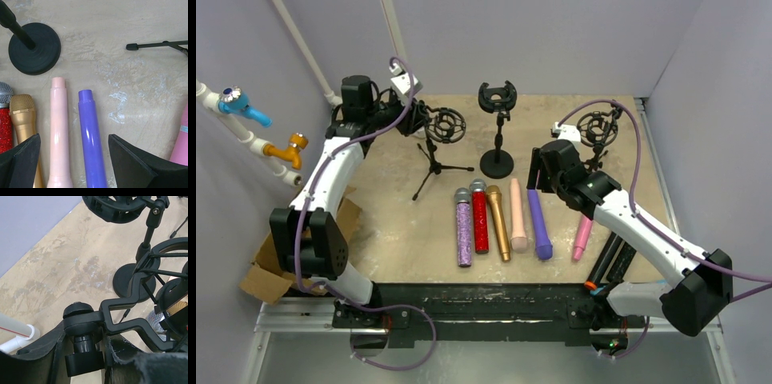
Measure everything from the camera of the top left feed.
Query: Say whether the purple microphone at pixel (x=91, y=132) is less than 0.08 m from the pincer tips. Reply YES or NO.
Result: NO.
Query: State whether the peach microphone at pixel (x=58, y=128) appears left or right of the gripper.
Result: left
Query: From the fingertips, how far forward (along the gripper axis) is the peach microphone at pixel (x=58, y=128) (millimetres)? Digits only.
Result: 100
